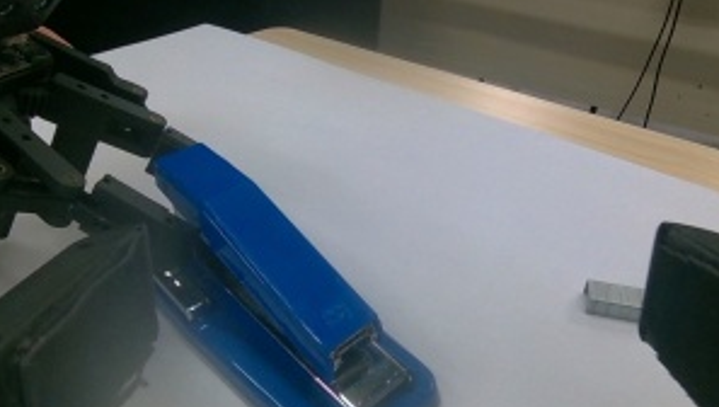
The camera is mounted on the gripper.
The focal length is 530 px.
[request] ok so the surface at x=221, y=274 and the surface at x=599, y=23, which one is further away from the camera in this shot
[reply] The surface at x=599, y=23
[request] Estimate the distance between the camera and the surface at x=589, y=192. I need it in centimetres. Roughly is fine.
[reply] 29 centimetres
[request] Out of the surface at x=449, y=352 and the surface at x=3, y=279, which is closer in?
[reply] The surface at x=449, y=352
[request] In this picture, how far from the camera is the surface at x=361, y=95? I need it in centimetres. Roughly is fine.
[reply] 41 centimetres
